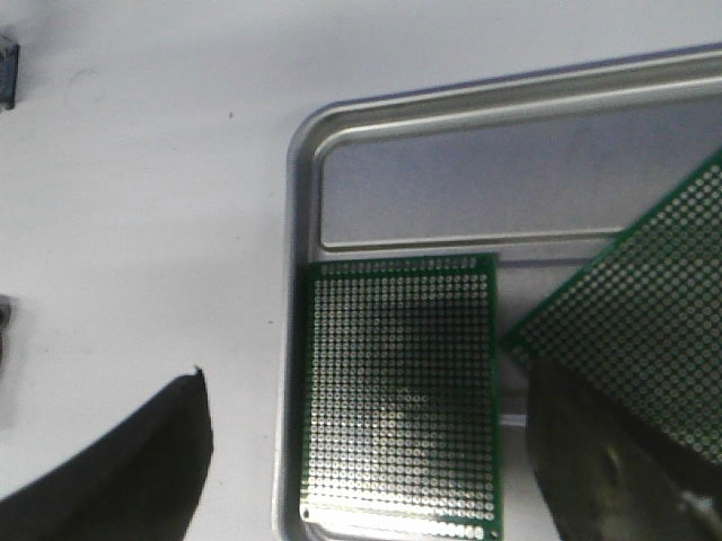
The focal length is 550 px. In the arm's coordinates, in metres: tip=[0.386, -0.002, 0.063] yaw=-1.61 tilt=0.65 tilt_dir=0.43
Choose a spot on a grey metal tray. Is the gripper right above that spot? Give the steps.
Grey metal tray: pixel (525, 168)
Going straight down, the gripper lands at: (431, 398)
Gap right in the image ≈ 0.032 m
Gap up in the image ≈ 0.068 m
Image right, in the arm's axes = (cos(yaw), sin(yaw)) = (cos(-1.61), sin(-1.61)) = (-0.039, -0.999)
Image up, in the arm's axes = (-sin(yaw), cos(yaw)) = (0.999, -0.039)
Move = gap right × image right + gap up × image up = 0.032 × (-0.039, -0.999) + 0.068 × (0.999, -0.039) = (0.067, -0.035) m
New position = tip + move = (0.386, -0.002) + (0.067, -0.035) = (0.453, -0.037) m
Distance to move = √(0.067² + (-0.035)²) = 0.076 m
Lined up (within 0.02 m)? 0.076 ≥ 0.02, so no
